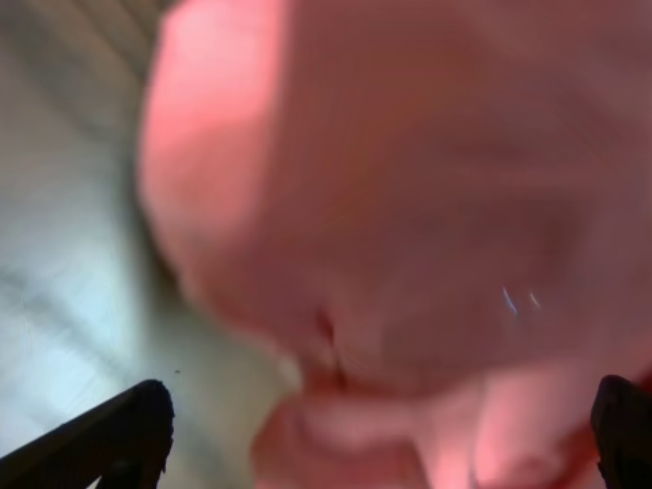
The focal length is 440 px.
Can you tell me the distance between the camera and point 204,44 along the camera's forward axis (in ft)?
0.38

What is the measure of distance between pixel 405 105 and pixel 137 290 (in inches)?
3.56

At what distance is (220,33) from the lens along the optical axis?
4.53 inches

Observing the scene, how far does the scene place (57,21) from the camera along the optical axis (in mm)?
109

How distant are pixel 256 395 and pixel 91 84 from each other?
9.8cm

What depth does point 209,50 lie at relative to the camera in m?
0.12

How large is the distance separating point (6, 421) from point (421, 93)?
14.6cm

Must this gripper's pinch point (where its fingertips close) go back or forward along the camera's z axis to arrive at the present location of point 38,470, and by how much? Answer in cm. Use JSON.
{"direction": "back", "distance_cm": 3.0}

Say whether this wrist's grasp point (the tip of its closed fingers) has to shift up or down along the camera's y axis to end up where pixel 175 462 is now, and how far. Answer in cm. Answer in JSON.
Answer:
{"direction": "down", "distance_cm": 3.4}

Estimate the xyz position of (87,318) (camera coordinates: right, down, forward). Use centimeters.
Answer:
(-6.4, 2.0, 12.6)

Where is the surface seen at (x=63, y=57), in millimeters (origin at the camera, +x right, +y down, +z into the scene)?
(-62, -44, 111)

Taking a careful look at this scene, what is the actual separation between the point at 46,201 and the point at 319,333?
0.262 ft

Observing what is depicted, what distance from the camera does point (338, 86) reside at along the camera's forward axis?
0.398ft

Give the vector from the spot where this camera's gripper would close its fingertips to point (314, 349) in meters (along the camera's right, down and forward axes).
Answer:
(-0.013, -0.001, 0.043)

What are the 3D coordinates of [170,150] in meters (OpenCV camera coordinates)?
(-0.040, -0.025, 0.120)

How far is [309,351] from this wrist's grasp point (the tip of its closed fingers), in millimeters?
45

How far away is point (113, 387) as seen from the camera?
132 millimetres

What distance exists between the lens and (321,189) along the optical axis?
0.13m

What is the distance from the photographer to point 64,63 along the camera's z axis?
111mm

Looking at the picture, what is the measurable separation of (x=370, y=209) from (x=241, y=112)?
0.146 feet

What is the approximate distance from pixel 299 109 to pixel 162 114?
3.5cm

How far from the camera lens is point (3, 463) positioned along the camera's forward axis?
0.07 metres
